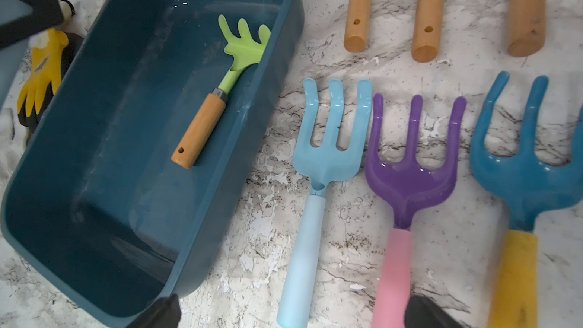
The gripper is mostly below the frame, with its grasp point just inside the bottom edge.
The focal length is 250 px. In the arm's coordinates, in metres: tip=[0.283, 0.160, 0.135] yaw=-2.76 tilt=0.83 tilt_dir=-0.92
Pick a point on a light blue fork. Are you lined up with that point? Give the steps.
Light blue fork: pixel (327, 164)
Going straight down, the gripper lands at: (330, 286)
Offset right in the image ≈ 0.004 m
Offset up in the image ≈ 0.098 m
Image right, in the arm's axes = (cos(yaw), sin(yaw)) = (cos(-2.76), sin(-2.76)) = (-0.928, -0.372)
Image up, in the arm's axes = (-sin(yaw), cos(yaw)) = (0.372, -0.928)
Move = offset right * image right + offset up * image up = 0.004 * (-0.928, -0.372) + 0.098 * (0.372, -0.928) = (0.033, -0.092) m
Goal = tip + move = (0.283, 0.160) + (0.033, -0.092) = (0.316, 0.068) m
Distance to move = sqrt(0.033^2 + (-0.092)^2) = 0.098 m
Lined up (within 0.02 m)? 0.098 >= 0.02, so no
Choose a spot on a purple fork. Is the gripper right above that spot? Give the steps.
Purple fork: pixel (414, 187)
Going straight down, the gripper lands at: (330, 286)
Offset right in the image ≈ 0.073 m
Offset up in the image ≈ 0.072 m
Image right, in the arm's axes = (cos(yaw), sin(yaw)) = (cos(-2.76), sin(-2.76)) = (-0.928, -0.372)
Image up, in the arm's axes = (-sin(yaw), cos(yaw)) = (0.372, -0.928)
Move = offset right * image right + offset up * image up = 0.073 * (-0.928, -0.372) + 0.072 * (0.372, -0.928) = (-0.041, -0.094) m
Goal = tip + move = (0.283, 0.160) + (-0.041, -0.094) = (0.242, 0.066) m
Distance to move = sqrt((-0.041)^2 + (-0.094)^2) = 0.103 m
Lined up (within 0.02 m)? 0.103 >= 0.02, so no
